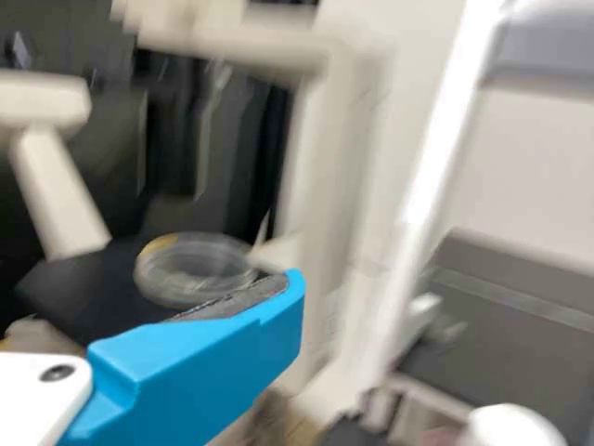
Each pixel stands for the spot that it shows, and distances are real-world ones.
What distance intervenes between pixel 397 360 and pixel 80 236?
37.0 centimetres

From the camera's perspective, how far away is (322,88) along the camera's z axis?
24.5 centimetres

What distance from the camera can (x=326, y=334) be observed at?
0.919 feet

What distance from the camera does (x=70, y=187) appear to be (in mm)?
492

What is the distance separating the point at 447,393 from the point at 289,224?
1014 mm

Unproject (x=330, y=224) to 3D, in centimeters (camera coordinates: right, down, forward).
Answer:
(2.1, 0.1, 25.5)

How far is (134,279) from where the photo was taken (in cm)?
37.8

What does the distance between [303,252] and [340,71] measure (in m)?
0.11

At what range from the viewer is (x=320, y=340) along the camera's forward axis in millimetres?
277

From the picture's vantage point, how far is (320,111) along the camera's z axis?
0.806 feet

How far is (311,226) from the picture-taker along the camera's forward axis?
260mm

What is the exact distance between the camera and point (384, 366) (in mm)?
307

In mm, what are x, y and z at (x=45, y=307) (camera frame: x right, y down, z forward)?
(-197, 66, 330)

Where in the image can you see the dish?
(193,269)
